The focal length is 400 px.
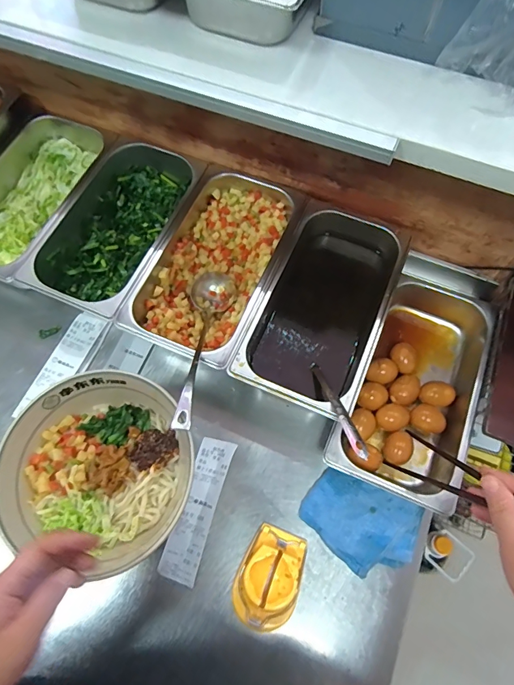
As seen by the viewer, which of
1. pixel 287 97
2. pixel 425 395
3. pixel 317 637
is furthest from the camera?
pixel 425 395

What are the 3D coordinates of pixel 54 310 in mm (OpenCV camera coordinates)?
(-344, -54, 688)

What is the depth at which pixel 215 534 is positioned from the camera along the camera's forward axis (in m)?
0.55

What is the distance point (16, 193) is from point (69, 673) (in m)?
0.74

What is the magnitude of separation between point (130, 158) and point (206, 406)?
462 millimetres

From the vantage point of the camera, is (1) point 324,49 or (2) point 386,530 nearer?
(1) point 324,49

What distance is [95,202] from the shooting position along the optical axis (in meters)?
0.69

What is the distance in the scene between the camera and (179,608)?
51.9 centimetres

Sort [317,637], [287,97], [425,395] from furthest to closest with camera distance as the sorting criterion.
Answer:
[425,395], [317,637], [287,97]

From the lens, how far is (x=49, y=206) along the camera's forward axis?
2.405ft

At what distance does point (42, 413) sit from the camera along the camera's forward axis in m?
0.50

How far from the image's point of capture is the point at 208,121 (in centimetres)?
59.5

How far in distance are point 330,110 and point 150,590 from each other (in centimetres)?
62.5

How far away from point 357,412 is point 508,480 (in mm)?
229

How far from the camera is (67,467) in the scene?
0.50 metres

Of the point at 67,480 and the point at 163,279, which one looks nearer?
the point at 67,480

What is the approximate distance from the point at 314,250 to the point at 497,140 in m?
0.30

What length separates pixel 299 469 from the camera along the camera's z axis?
1.939ft

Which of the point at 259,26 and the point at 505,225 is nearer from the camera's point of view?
the point at 259,26

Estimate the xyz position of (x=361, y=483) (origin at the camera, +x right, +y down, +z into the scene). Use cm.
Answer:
(14.5, 19.6, 56.2)

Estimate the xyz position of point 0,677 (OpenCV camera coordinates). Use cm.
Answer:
(-19.1, 24.9, 30.1)

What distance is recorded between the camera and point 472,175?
1.443 ft

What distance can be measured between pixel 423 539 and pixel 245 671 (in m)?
0.28
